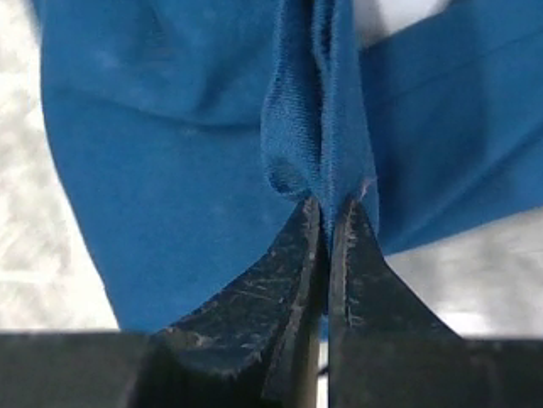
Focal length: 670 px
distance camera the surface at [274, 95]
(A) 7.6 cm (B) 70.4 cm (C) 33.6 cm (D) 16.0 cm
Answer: D
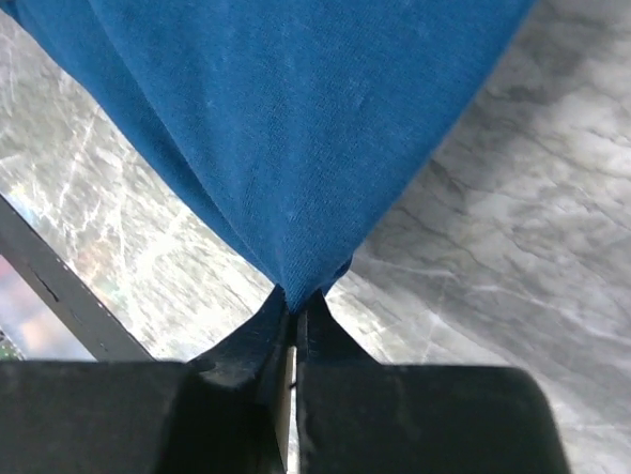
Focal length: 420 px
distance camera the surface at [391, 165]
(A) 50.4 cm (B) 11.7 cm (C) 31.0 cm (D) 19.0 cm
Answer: B
